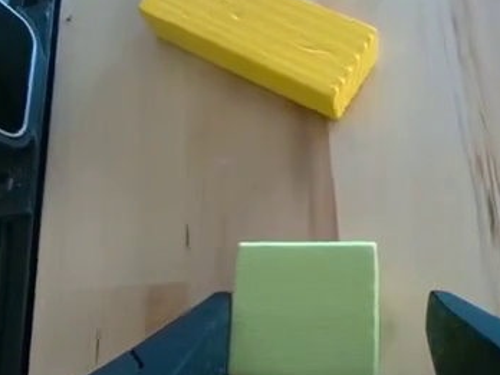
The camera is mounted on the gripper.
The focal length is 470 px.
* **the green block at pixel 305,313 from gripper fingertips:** 1.6 cm
